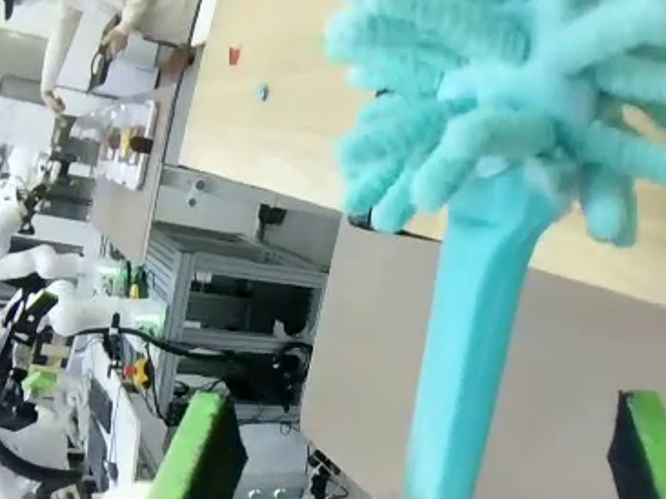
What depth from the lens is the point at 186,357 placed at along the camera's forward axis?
2.288 metres

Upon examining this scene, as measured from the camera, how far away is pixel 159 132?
6.974 ft

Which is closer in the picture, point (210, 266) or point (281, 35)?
point (281, 35)

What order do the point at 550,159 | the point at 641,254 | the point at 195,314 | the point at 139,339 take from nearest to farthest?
the point at 550,159 < the point at 641,254 < the point at 139,339 < the point at 195,314

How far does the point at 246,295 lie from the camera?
8.801ft

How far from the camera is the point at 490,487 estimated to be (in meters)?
0.698

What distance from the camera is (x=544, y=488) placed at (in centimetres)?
63.0

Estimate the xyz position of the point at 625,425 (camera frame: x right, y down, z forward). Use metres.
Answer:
(0.056, 0.034, 0.115)

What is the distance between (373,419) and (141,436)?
1675 mm

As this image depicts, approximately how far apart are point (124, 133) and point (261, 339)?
36.46 inches

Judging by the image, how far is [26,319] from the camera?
679 mm

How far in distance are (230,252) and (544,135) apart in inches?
94.72

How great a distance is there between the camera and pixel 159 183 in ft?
6.955

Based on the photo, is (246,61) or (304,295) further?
(304,295)

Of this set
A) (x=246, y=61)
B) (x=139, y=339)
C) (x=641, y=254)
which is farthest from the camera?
(x=139, y=339)

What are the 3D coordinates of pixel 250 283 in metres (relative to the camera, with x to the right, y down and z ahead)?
(-0.345, 0.139, 2.717)

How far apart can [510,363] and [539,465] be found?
118mm

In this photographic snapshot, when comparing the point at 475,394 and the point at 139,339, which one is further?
the point at 139,339

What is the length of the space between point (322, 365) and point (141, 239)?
1284 mm

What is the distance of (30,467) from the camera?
2.255 ft

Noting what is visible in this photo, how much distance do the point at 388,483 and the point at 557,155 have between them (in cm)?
78.8

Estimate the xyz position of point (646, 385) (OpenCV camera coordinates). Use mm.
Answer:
(284, 126, 545)

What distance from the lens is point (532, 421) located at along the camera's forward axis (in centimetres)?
65.9
